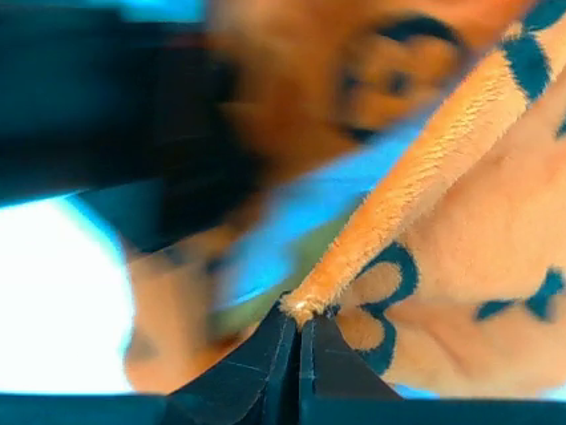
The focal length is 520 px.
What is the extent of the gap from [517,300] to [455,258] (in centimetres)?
3.4

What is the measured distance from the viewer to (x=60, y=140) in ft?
0.473

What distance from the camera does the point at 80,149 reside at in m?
0.150

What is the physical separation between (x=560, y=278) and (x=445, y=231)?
0.173ft

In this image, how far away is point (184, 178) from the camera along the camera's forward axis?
0.185 meters

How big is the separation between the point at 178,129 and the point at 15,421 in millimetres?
148

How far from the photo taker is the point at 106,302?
36.5cm

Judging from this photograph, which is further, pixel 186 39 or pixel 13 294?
pixel 13 294

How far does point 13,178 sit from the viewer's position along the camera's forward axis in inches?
5.50

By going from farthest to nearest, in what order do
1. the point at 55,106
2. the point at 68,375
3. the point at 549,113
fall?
the point at 68,375 → the point at 549,113 → the point at 55,106

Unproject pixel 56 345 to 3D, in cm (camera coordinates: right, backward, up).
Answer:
(-15.9, -37.5, -9.5)

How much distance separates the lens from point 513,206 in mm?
195

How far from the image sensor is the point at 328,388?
0.259ft

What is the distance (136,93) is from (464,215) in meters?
0.123

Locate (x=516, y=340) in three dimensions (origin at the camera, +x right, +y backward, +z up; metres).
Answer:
(0.097, -0.207, -0.053)

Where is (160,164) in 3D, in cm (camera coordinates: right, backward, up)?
(-4.0, -17.4, 1.6)

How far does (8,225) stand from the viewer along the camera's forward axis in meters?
0.396

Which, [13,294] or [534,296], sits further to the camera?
[13,294]

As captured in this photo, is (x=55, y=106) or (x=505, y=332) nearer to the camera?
(x=55, y=106)

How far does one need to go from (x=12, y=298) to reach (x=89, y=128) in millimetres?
293

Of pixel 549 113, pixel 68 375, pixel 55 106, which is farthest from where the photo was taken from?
pixel 68 375

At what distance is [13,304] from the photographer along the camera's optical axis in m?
0.390

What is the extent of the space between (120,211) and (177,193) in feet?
0.065
